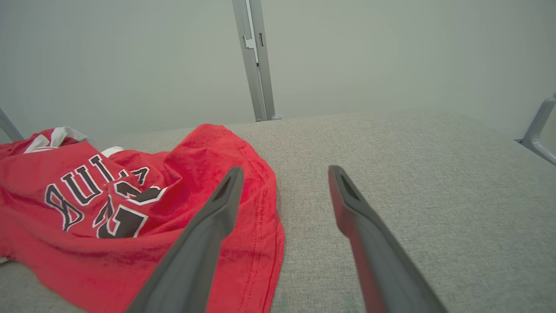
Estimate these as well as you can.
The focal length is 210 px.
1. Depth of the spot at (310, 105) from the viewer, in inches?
around 28.9 in
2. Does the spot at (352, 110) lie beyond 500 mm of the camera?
yes
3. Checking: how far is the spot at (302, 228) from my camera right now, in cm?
around 20.5 cm
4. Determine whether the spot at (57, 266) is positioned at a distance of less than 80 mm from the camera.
no
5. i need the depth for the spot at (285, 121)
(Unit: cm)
around 43.7 cm
